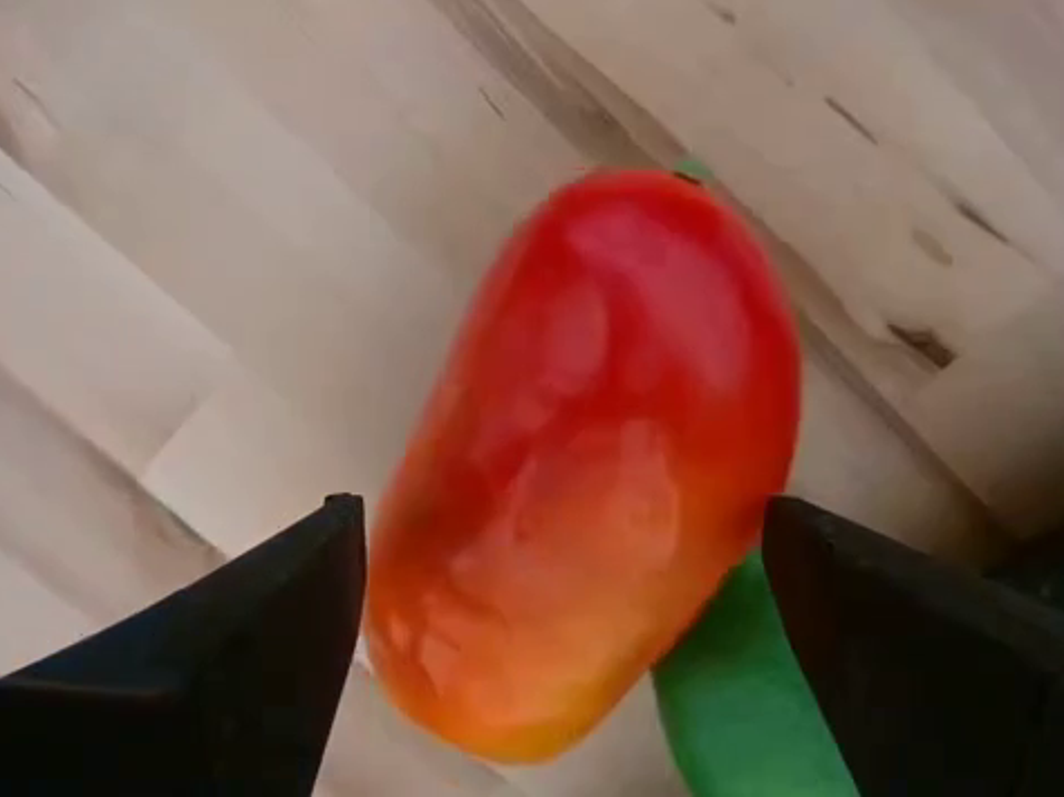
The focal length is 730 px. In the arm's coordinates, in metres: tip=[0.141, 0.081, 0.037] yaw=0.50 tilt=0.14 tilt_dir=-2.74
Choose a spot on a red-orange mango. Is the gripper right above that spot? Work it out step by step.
Red-orange mango: at (579, 460)
Spot straight below the gripper: (579, 520)
Offset right in the image ≈ 0.000 m
Offset up in the image ≈ 0.012 m
Image right, in the arm's axes = (cos(yaw), sin(yaw)) = (cos(0.50), sin(0.50)) = (0.878, 0.479)
Image up, in the arm's axes = (-sin(yaw), cos(yaw)) = (-0.479, 0.878)
Move = offset right · image right + offset up · image up = 0.000 · (0.878, 0.479) + 0.012 · (-0.479, 0.878) = (-0.006, 0.011) m
New position = tip + move = (0.141, 0.081) + (-0.006, 0.011) = (0.135, 0.092) m
Length of the move = √((-0.006)² + 0.011²) = 0.013 m
Lined up (within 0.02 m)? 0.013 < 0.02, so yes
